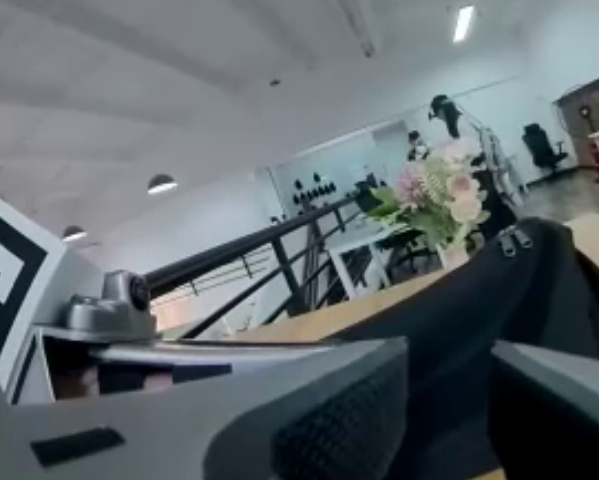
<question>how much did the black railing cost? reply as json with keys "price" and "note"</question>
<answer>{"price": null, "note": "can't tell the price from a photo"}</answer>
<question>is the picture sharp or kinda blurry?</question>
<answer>kinda blurry and low-res</answer>
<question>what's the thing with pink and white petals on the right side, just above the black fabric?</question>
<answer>it's a bunch of flowers with green leaves.</answer>
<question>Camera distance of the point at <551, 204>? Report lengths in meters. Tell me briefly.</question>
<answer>Relative to the camera, the point at <551, 204> sits at a depth of 3.36 m.</answer>
